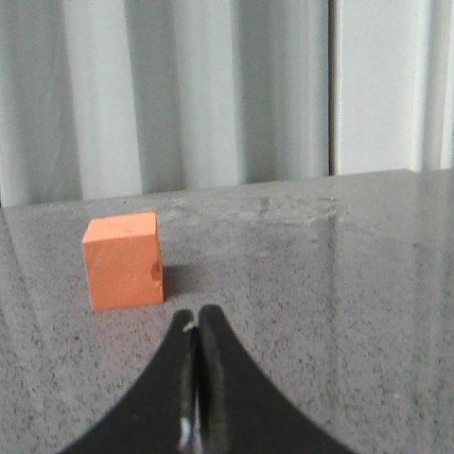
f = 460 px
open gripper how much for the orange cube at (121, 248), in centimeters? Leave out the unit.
6.0
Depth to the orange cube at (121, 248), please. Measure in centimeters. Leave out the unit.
37.4
